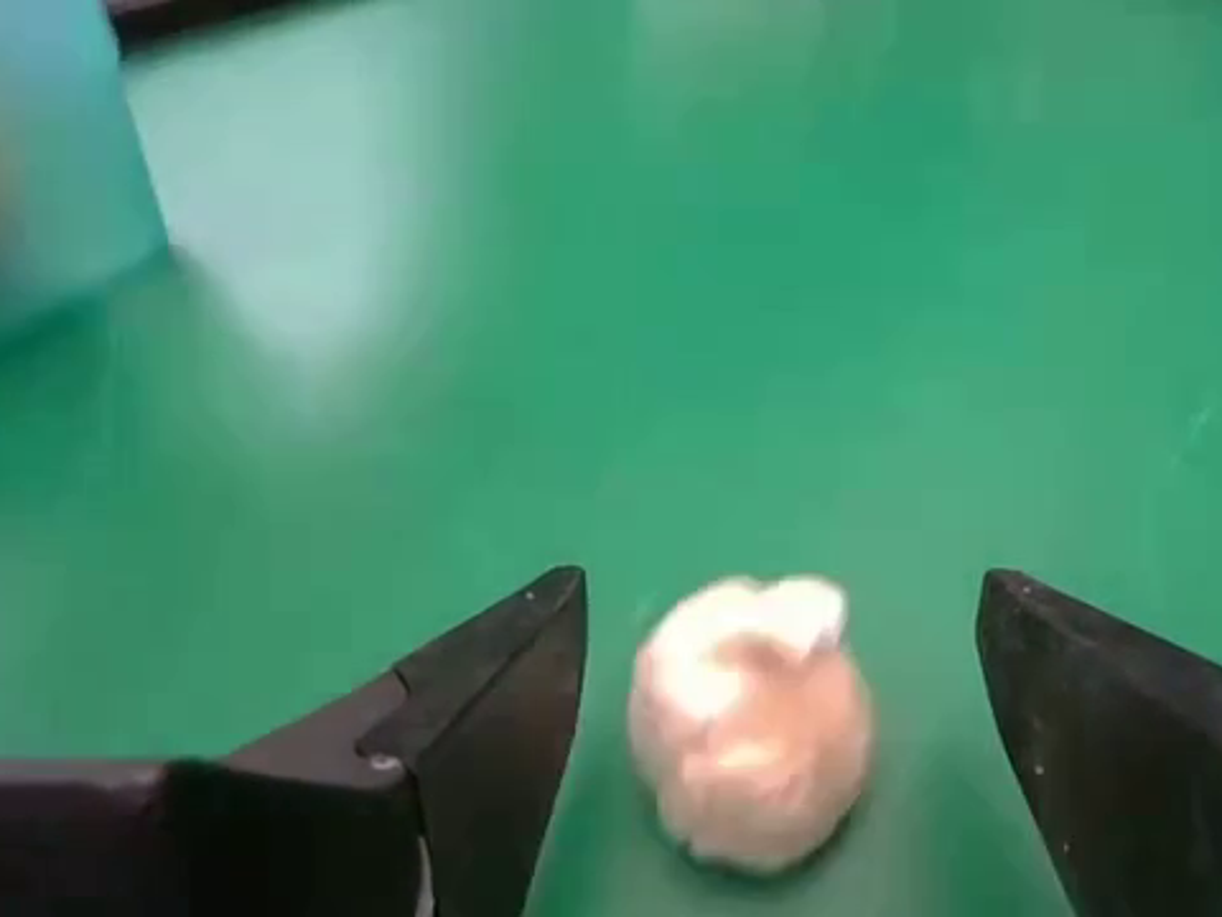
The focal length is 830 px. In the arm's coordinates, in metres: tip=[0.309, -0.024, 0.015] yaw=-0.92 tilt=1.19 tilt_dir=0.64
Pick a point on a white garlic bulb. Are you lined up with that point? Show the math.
White garlic bulb: at (752, 722)
Going straight down, the gripper lands at: (760, 610)
Error right in the picture: about -0.002 m
Error up in the picture: about -0.014 m
Picture right, in the arm's axes = (cos(yaw), sin(yaw)) = (cos(-0.92), sin(-0.92)) = (0.606, -0.796)
Picture up, in the arm's axes = (-sin(yaw), cos(yaw)) = (0.796, 0.606)
Move = error right * picture right + error up * picture up = -0.002 * (0.606, -0.796) + (-0.014) * (0.796, 0.606) = (-0.012, -0.007) m
New position = tip + move = (0.309, -0.024) + (-0.012, -0.007) = (0.297, -0.031) m
Distance to move = sqrt((-0.012)^2 + (-0.007)^2) = 0.014 m
Lined up (within 0.02 m)? 0.014 < 0.02, so yes
